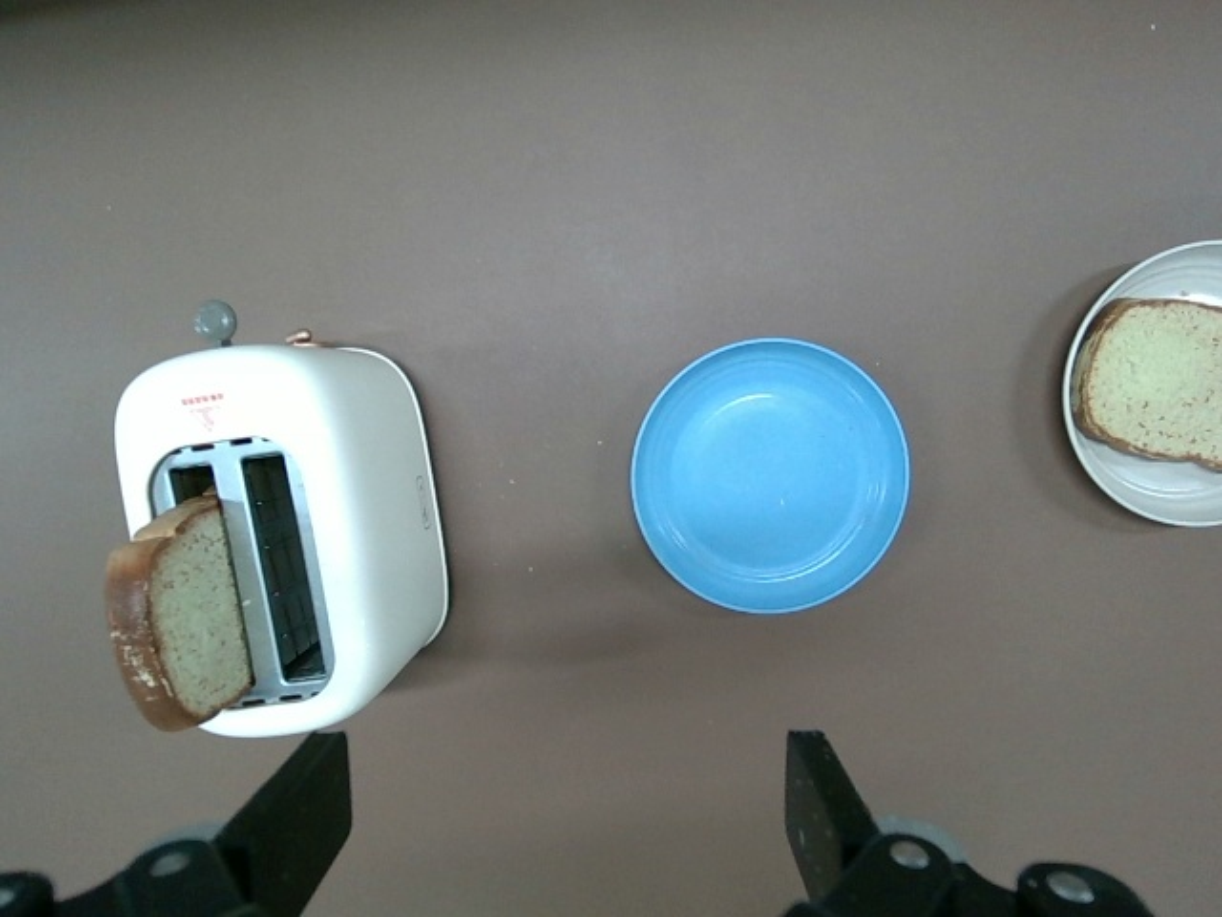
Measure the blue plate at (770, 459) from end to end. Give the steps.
True size ≈ 19.7 cm
Endpoints: (632, 475), (907, 475)
Size in pixels = 907 - 632 = 275 px
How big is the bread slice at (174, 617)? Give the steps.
True size ≈ 10.3 cm
Endpoints: (155, 520), (196, 722)
Size in pixels = √((196 - 155)² + (722 - 520)²) = 206 px
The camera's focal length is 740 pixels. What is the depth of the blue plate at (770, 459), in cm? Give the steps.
Distance from the camera = focal length · true size / size in pixels = 740 · 19.7 / 275 = 53.0 cm
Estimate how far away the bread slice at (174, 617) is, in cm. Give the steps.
Distance from the camera = focal length · true size / size in pixels = 740 · 10.3 / 206 = 37.0 cm
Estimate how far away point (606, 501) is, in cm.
55.9
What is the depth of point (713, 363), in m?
0.527
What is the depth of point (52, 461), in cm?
57.0
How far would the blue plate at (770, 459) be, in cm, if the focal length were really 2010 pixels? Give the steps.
Distance from the camera = focal length · true size / size in pixels = 2010 · 19.7 / 275 = 144.0 cm
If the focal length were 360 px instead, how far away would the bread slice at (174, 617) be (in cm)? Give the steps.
Distance from the camera = focal length · true size / size in pixels = 360 · 10.3 / 206 = 18.0 cm
